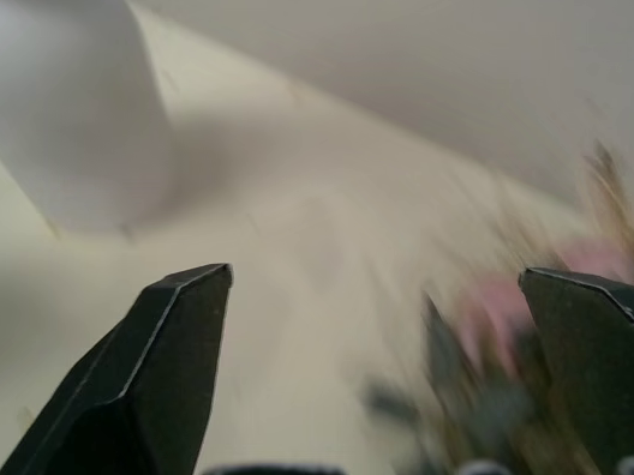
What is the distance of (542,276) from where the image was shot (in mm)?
94

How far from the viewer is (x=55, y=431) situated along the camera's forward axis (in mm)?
58

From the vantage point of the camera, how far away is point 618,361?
7.0cm

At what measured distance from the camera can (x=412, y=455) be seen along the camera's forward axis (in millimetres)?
209

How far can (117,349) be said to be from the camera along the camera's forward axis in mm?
66

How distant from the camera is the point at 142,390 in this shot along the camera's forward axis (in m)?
0.063

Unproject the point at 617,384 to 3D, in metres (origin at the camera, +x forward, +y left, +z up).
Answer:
(0.071, -0.046, -0.023)

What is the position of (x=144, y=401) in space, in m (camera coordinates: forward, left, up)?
(0.063, 0.022, -0.021)

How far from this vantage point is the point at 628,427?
0.069m

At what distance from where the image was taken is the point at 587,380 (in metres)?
0.078

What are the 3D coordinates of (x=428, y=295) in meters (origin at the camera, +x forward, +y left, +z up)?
(0.258, -0.061, -0.032)

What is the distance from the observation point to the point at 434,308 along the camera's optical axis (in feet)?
0.830
